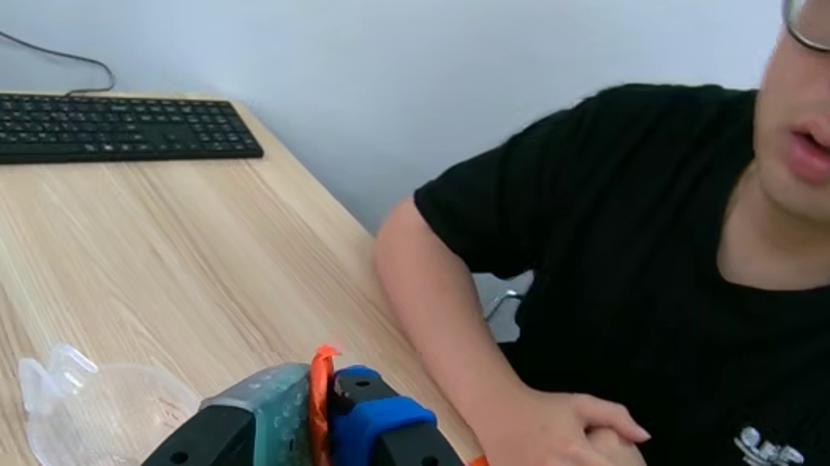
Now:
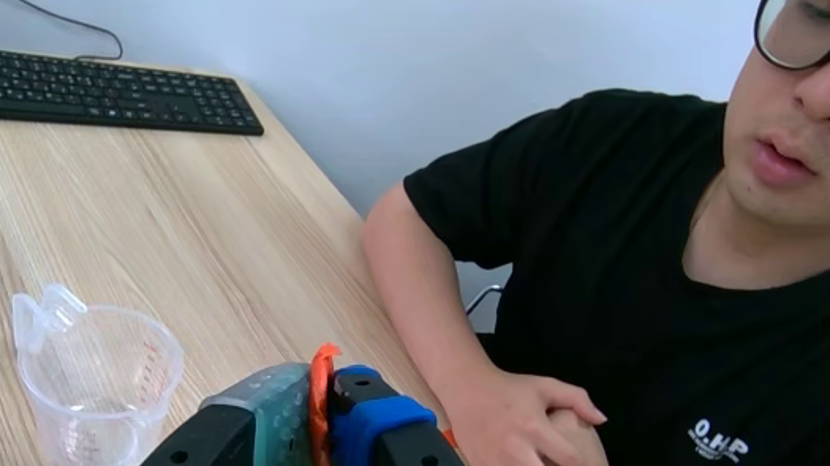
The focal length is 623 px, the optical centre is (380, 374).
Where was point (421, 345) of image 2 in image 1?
[446, 368]
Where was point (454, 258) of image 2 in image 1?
[471, 271]
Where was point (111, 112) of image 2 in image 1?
[107, 147]
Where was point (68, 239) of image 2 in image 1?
[72, 285]
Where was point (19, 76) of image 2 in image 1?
[11, 118]
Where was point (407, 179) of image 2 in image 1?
[417, 192]
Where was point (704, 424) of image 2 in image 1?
[751, 432]
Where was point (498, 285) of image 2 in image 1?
[515, 291]
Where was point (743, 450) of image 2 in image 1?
[798, 460]
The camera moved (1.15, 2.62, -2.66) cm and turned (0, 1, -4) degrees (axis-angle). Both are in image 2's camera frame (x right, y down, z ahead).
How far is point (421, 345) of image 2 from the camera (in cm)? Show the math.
Match in image 1: (446, 368)
Lens distortion: small
Corrected for the turn = (446, 368) rotated by (0, -1, 4) degrees = (435, 372)
Parallax in y = 372 - 345 = 27 px
Pixels from centre = 372 - 374 = -2 px
Depth = (focal length * move down - pixels from centre * move ahead) / parallax = (623 * 2.62 - (-2) * (-2.66)) / 27 = (1632.26 - 5.32) / 27 = 1626.94 / 27 = 60.3 cm
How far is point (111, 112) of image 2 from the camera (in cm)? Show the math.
Match in image 1: (107, 147)
Lens distortion: small
Corrected for the turn = (107, 147) rotated by (0, -1, 4) degrees = (111, 126)
Parallax in y = 126 - 112 = 14 px
Pixels from centre = 126 - 374 = -248 px
Depth = (focal length * move down - pixels from centre * move ahead) / parallax = (623 * 2.62 - (-248) * (-2.66)) / 14 = (1632.26 - 659.68) / 14 = 972.58 / 14 = 69.5 cm
